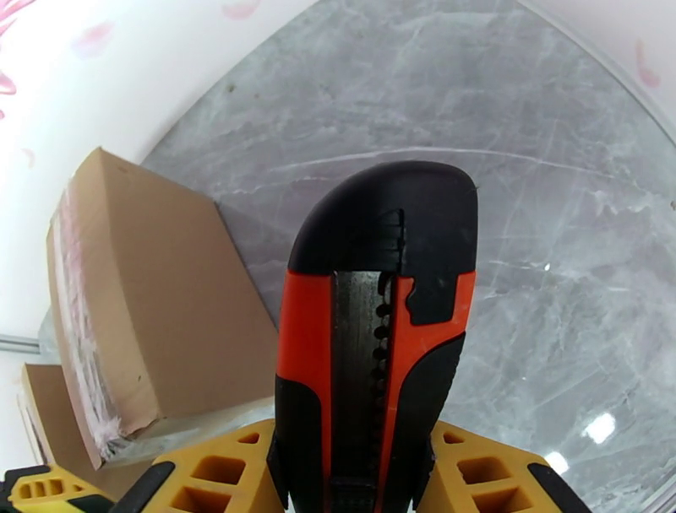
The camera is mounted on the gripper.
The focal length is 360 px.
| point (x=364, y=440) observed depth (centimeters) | 7.2 |
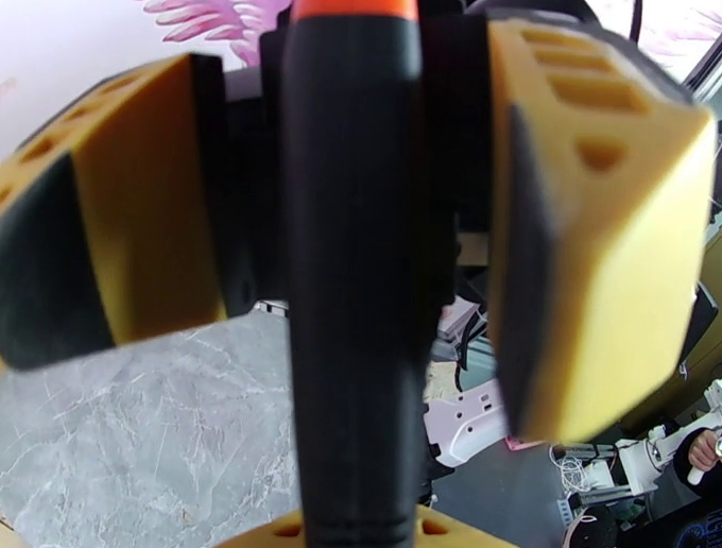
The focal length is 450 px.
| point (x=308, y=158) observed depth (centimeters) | 4.1 |
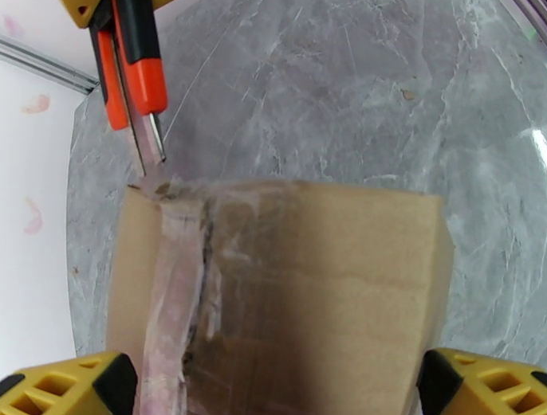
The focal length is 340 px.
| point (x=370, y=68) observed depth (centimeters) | 26.4 |
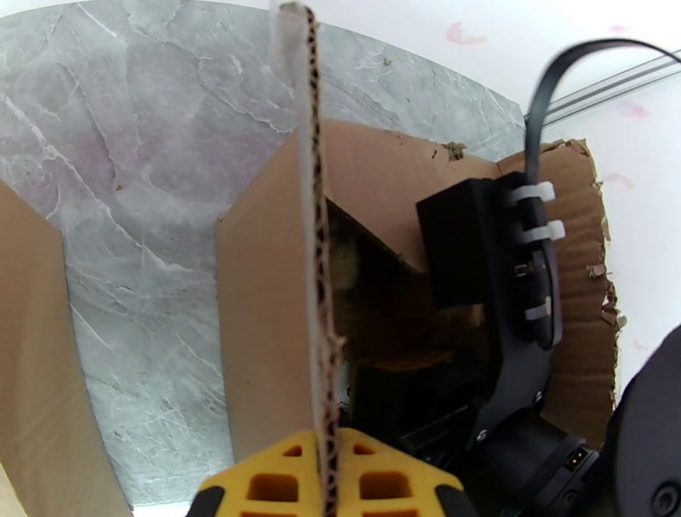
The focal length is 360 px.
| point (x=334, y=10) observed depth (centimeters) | 33.7 |
